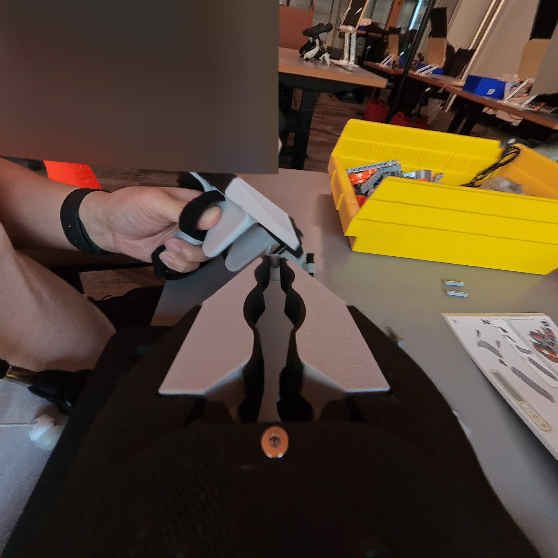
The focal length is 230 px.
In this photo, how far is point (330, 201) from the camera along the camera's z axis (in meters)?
0.393

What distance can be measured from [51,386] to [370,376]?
0.656ft

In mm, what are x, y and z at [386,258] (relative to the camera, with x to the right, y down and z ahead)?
(138, -27, 301)

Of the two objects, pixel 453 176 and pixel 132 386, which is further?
pixel 453 176

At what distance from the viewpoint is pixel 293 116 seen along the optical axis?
5.291 feet

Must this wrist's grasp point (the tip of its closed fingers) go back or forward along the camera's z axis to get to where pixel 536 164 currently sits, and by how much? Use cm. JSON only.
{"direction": "forward", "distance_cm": 19.3}

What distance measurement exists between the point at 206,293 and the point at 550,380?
31.3 cm

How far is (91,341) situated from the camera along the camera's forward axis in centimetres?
21.1

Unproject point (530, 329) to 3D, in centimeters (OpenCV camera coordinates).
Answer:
(26.1, 5.3, 24.3)

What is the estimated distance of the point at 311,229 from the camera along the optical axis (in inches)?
12.89

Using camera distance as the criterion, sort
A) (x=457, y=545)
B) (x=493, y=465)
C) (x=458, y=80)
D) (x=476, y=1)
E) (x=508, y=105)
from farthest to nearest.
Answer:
(x=476, y=1)
(x=458, y=80)
(x=508, y=105)
(x=493, y=465)
(x=457, y=545)

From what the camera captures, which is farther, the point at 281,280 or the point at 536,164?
the point at 536,164

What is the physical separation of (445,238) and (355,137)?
0.721 feet

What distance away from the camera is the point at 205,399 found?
6.3 cm

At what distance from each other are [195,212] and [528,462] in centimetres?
29.1

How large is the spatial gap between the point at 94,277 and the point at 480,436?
4.568ft

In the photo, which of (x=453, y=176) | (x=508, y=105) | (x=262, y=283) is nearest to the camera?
(x=262, y=283)

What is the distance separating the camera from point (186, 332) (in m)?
0.083

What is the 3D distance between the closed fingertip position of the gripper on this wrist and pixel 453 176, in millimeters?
433

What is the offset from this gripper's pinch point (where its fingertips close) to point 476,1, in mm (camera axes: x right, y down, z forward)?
(3979, -5588, 4569)

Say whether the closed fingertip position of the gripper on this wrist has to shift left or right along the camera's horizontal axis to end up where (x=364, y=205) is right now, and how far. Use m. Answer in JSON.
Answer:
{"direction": "right", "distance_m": 0.091}

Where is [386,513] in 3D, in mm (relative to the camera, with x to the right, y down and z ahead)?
(19, 41, 41)

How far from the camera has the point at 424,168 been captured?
403 millimetres

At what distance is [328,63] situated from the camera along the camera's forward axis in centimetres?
133.7

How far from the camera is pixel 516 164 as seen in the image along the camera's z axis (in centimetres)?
37.1

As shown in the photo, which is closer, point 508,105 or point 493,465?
point 493,465

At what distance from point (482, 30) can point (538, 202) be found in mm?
7963
